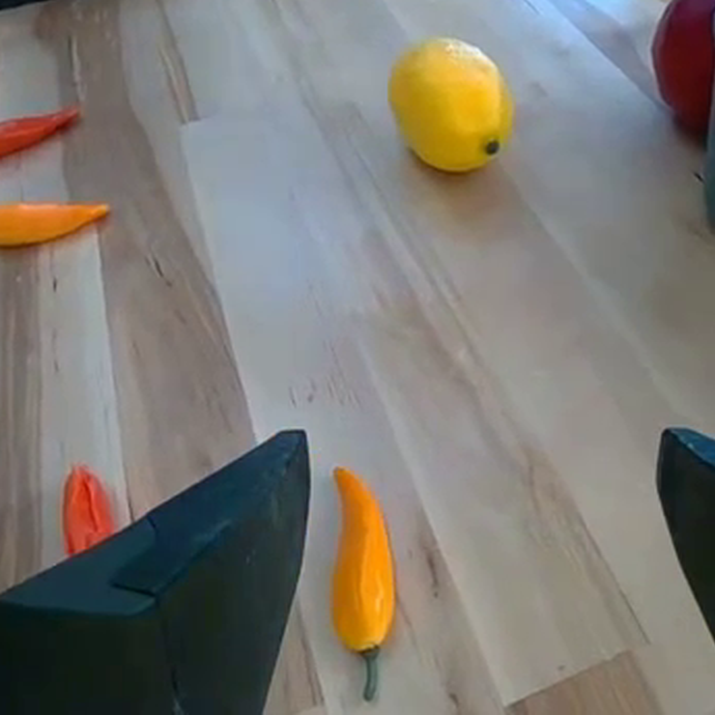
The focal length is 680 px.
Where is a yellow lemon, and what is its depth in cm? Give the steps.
Location: (450, 96)
Edges: (421, 43), (481, 164)
Span in pixels = sqrt((481 - 421)^2 + (164 - 43)^2) = 135 px
Physical span: about 5.9 cm
Distance = focal length * physical span / span in pixels = 680 * 5.9 / 135 = 29.7 cm
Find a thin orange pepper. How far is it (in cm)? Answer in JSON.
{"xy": [3, 137], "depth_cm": 32.2}
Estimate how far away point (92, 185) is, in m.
0.311
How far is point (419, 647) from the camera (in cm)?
18.6
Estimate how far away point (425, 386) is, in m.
0.237
